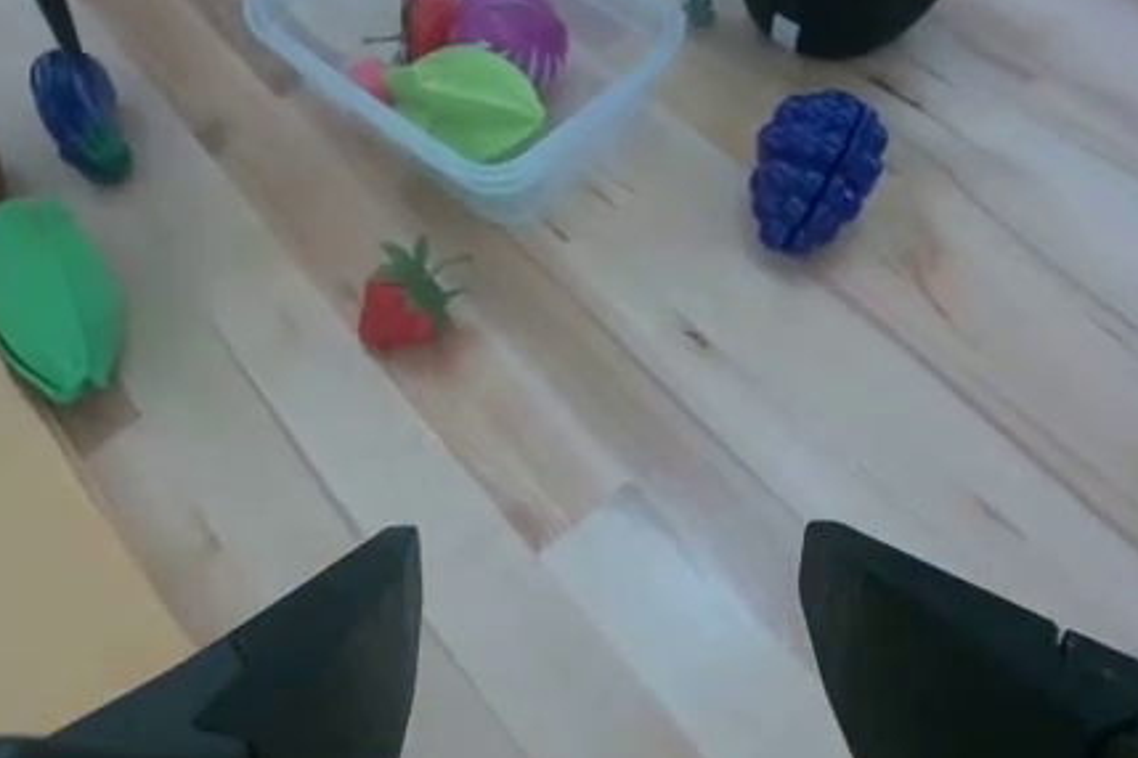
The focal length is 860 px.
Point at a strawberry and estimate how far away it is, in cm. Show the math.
Location: (407, 298)
Endpoints: (402, 344), (418, 242)
Apparent size = sqrt((418 - 402)^2 + (344 - 242)^2) = 103 px
Physical size: about 4.2 cm
Depth = focal length * physical size / apparent size = 860 * 4.2 / 103 = 35.1 cm
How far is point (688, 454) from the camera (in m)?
0.31
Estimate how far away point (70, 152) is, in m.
0.39
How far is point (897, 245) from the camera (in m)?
0.35
